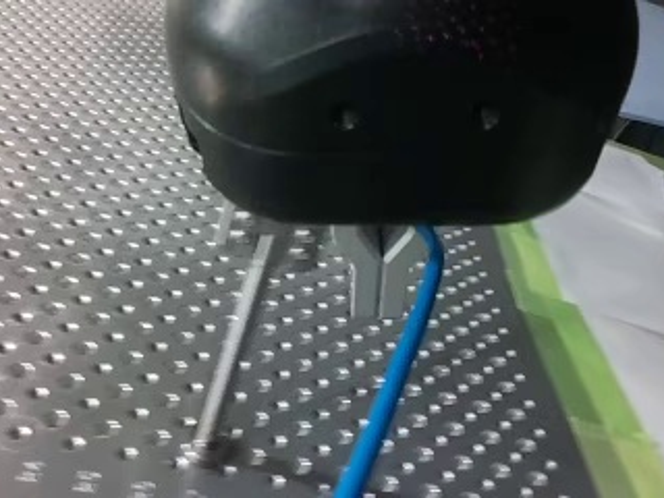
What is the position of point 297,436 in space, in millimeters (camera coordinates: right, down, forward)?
(-15, 84, 278)

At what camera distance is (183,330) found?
1.012 feet

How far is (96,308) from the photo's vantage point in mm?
302

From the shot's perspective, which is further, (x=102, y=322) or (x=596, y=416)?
(x=596, y=416)

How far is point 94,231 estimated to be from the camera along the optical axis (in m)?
0.348

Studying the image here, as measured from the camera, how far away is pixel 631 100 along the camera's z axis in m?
0.907

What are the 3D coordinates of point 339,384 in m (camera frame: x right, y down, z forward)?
(0.004, 0.068, 0.312)

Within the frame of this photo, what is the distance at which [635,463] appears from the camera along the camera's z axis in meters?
0.336

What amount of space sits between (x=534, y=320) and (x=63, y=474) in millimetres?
303

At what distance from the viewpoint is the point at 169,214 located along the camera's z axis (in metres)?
0.383

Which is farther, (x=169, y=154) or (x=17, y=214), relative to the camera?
(x=169, y=154)

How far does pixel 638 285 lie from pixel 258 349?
0.367m

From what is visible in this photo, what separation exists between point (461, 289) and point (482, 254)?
62mm

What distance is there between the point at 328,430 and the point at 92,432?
4.00 inches

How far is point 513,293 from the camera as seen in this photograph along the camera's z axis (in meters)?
0.440

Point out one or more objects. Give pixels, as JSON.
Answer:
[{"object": "thin upright post", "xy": [231, 335]}]

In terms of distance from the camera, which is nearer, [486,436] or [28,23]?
[486,436]

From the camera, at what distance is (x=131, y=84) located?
511 millimetres
